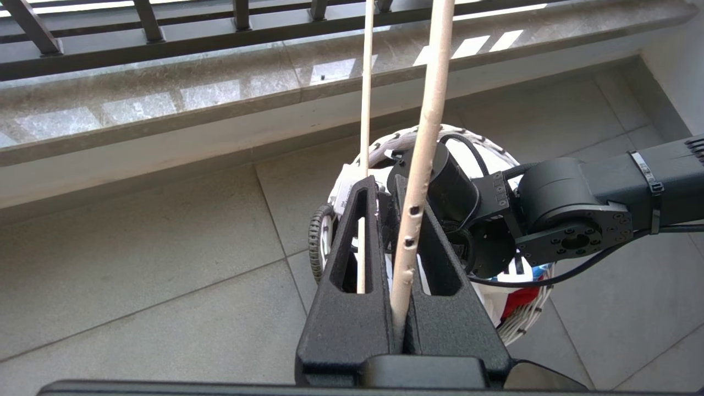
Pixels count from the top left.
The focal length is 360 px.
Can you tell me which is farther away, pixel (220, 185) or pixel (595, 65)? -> pixel (595, 65)
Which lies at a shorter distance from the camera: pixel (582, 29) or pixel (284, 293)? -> pixel (284, 293)
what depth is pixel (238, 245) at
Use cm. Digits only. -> 79.5
